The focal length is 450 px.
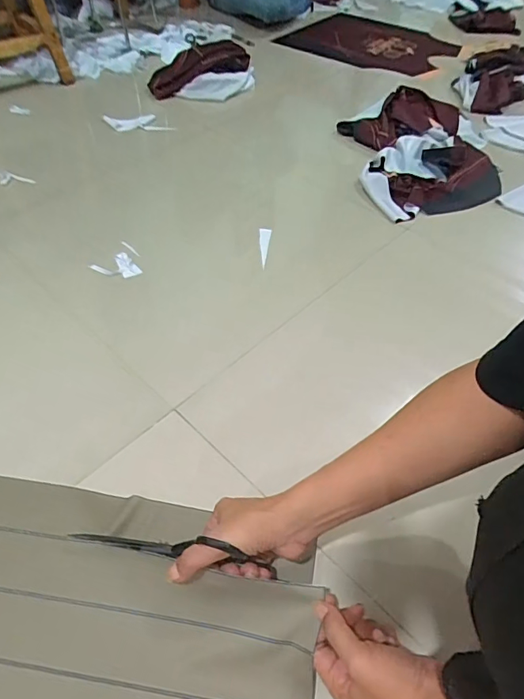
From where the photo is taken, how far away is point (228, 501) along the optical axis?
50.2 centimetres

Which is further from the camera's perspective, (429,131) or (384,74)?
(384,74)

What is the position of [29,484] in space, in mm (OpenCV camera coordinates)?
(-291, 169, 566)

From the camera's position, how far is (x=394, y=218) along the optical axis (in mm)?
942

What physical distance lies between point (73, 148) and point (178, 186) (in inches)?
13.10

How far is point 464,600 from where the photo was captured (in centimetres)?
48.5

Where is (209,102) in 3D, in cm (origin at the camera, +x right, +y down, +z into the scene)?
(-14.2, -66.6, 121.9)

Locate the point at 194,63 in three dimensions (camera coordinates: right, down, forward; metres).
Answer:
(-0.174, -0.737, 1.166)

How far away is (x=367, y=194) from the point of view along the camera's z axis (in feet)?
3.16

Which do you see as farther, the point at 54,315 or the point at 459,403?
the point at 54,315

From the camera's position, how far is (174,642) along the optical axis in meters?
0.46

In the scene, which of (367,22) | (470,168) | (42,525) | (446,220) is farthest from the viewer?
(367,22)

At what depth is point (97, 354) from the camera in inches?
26.81

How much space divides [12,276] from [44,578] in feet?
1.66

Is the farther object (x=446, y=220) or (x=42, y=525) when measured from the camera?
(x=446, y=220)

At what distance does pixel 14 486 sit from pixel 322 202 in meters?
0.79

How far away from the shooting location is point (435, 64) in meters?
1.46

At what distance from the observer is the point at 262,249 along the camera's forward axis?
0.87 m

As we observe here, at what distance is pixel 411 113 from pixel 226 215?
65.5 centimetres

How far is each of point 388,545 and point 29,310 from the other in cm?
63.8

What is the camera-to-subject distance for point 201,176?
4.683ft

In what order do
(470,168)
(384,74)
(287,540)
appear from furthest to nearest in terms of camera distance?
1. (384,74)
2. (470,168)
3. (287,540)

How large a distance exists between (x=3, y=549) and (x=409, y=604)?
457 mm
